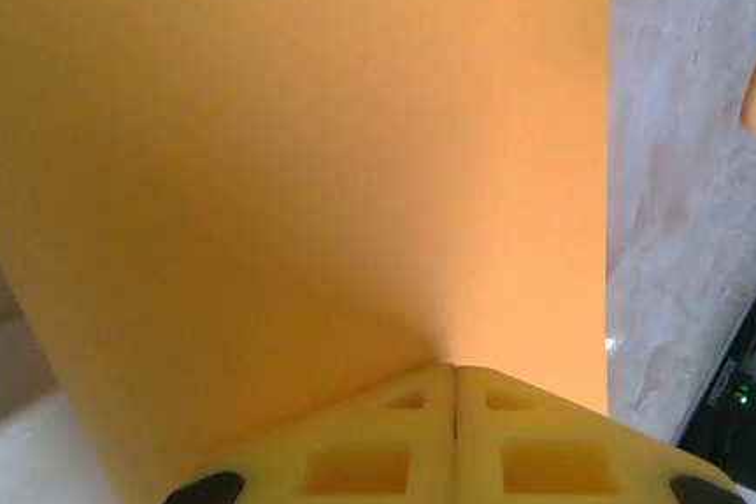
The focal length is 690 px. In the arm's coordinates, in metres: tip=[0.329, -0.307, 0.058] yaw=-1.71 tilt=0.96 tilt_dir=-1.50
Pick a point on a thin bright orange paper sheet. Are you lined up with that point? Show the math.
Thin bright orange paper sheet: pixel (286, 39)
Where the gripper would land if lowered straight down: (354, 356)
Gap right in the picture ≈ -0.004 m
Gap up in the picture ≈ 0.048 m
Picture right, in the arm's axes = (cos(yaw), sin(yaw)) = (cos(-1.71), sin(-1.71)) = (-0.139, -0.990)
Picture up, in the arm's axes = (-sin(yaw), cos(yaw)) = (0.990, -0.139)
Move = gap right × picture right + gap up × picture up = -0.004 × (-0.139, -0.990) + 0.048 × (0.990, -0.139) = (0.048, -0.003) m
New position = tip + move = (0.329, -0.307) + (0.048, -0.003) = (0.377, -0.310) m
Distance to move = √(0.048² + (-0.003)²) = 0.048 m
Lined up (within 0.02 m)? 0.048 ≥ 0.02, so no
